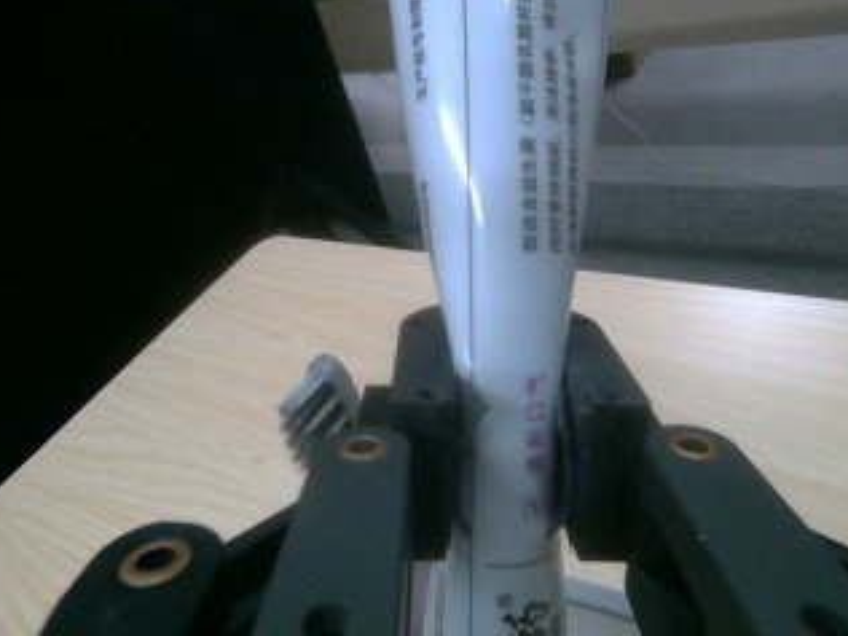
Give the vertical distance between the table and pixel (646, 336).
0.000 m

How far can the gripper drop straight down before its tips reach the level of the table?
0.187 m

